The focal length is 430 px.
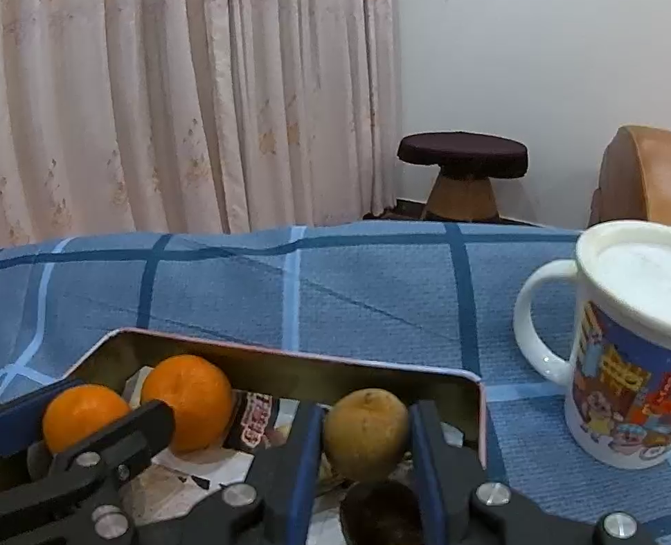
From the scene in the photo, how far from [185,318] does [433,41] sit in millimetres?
2407

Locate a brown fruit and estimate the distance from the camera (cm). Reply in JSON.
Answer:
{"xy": [366, 434], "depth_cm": 10.7}

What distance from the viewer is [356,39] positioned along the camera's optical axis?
1.906 meters

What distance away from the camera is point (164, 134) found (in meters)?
1.269

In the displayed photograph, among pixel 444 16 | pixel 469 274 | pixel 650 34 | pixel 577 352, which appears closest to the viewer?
pixel 577 352

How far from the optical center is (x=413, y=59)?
2.246 meters

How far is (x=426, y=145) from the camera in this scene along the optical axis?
6.184 feet

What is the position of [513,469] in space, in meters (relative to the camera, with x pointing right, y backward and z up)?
(0.084, -0.172, -0.092)

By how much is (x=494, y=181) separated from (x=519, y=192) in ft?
0.528

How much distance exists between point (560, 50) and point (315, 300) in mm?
2255

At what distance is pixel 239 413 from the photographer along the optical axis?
211mm

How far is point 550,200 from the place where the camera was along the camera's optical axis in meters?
2.171

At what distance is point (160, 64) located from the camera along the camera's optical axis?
116.8cm

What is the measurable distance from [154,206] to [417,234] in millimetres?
1226

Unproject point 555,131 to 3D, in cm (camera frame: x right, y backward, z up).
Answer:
(116.8, -199.0, 79.1)

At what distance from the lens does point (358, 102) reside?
2062mm

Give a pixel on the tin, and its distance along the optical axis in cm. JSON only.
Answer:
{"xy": [271, 354], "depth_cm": 19.5}

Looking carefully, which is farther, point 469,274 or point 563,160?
point 563,160

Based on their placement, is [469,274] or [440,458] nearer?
[440,458]
